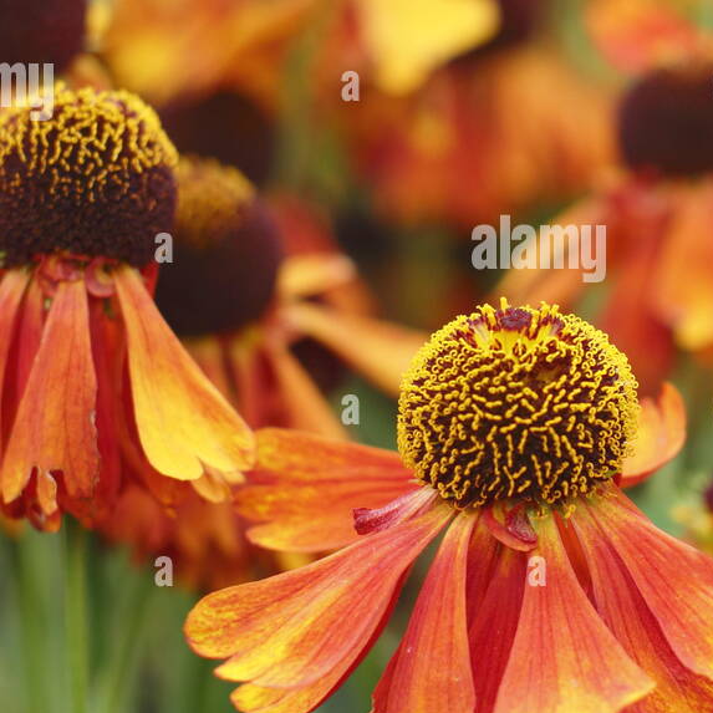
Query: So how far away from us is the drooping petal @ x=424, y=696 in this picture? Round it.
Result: roughly 10 inches
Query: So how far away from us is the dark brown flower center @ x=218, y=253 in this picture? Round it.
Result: roughly 12 inches
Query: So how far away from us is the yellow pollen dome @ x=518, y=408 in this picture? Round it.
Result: roughly 10 inches
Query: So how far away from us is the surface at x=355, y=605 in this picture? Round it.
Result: roughly 10 inches
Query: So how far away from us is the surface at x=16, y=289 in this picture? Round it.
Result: roughly 11 inches
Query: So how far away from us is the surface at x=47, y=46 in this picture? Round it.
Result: roughly 12 inches
